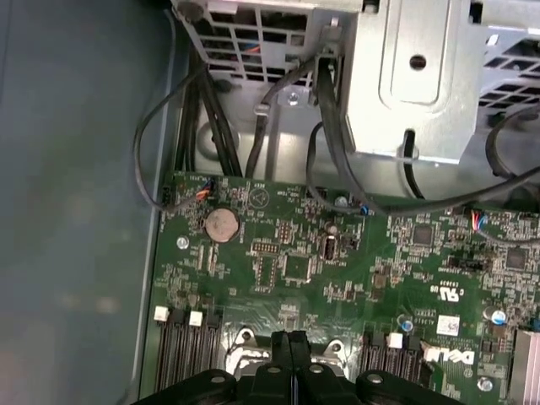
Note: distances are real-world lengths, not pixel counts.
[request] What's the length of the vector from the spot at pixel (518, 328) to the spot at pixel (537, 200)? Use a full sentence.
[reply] A straight line from the spot at pixel (518, 328) to the spot at pixel (537, 200) would be 0.080 meters long.
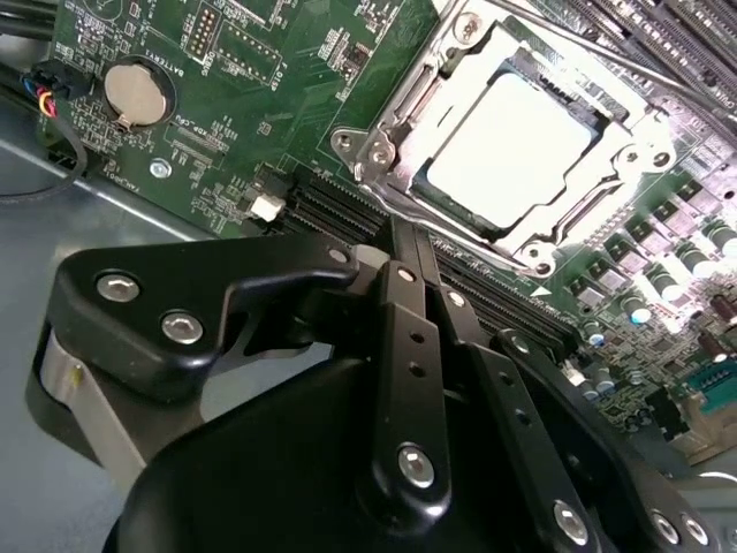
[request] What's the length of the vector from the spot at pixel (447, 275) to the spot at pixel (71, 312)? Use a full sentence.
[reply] A straight line from the spot at pixel (447, 275) to the spot at pixel (71, 312) would be 0.142 meters long.
